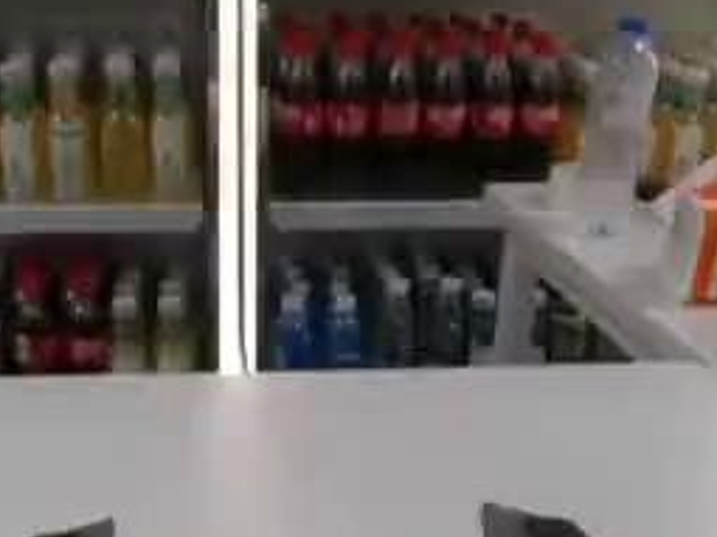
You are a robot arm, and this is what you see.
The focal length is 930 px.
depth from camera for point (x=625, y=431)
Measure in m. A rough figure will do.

Approximately 0.59 m.

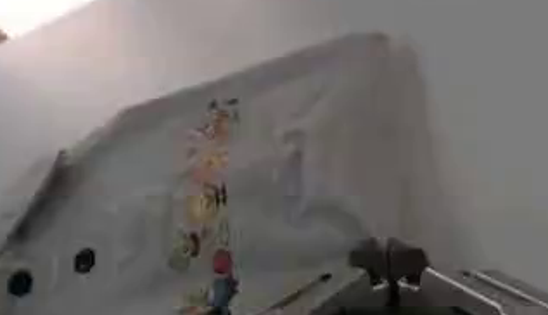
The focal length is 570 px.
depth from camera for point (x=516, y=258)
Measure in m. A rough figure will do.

Approximately 0.21 m.

